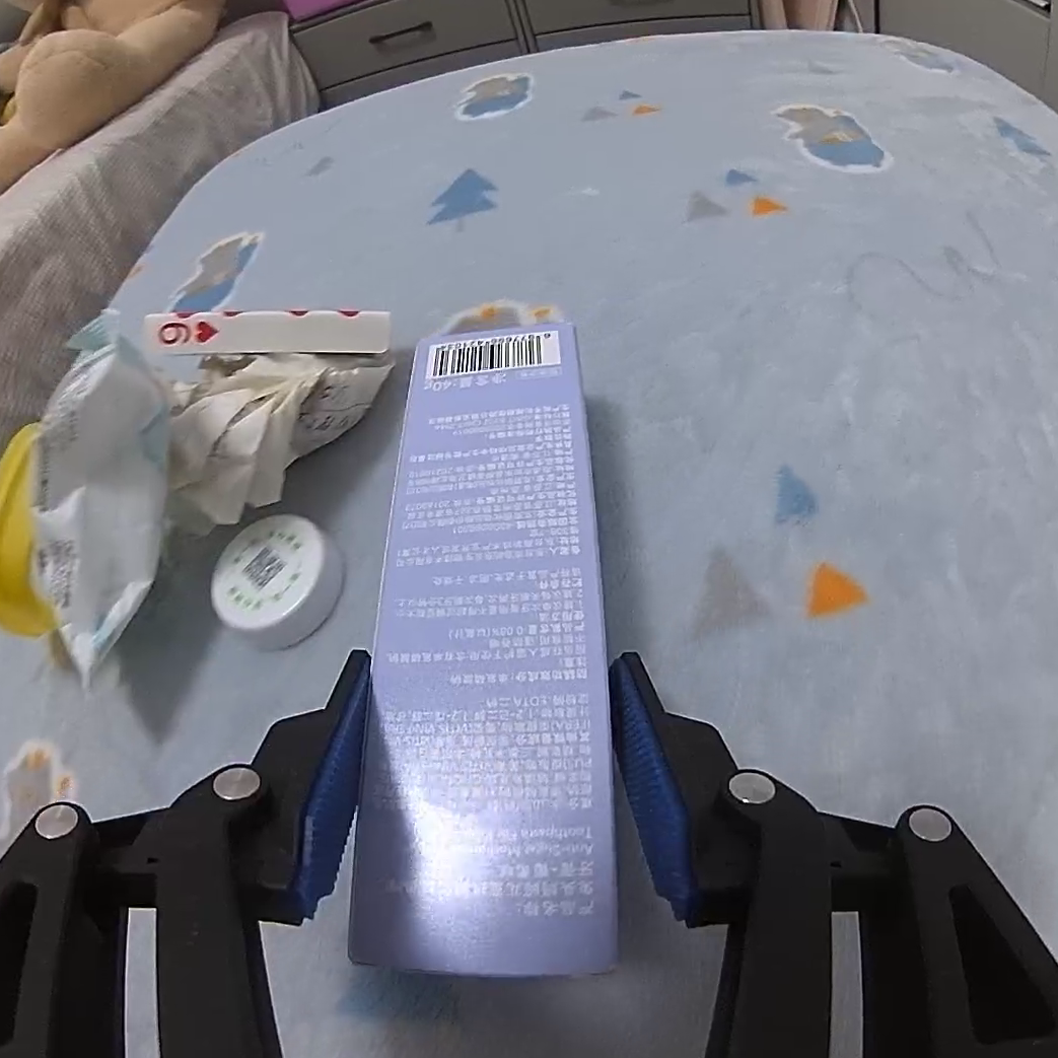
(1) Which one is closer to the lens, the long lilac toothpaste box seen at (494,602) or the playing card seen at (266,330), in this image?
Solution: long lilac toothpaste box
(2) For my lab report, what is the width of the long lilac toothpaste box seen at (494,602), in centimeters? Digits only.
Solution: 4.3
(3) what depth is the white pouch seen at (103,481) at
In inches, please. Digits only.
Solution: 5.8
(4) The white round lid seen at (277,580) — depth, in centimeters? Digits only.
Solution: 16.5
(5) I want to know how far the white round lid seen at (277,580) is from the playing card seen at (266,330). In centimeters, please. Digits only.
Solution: 8.3
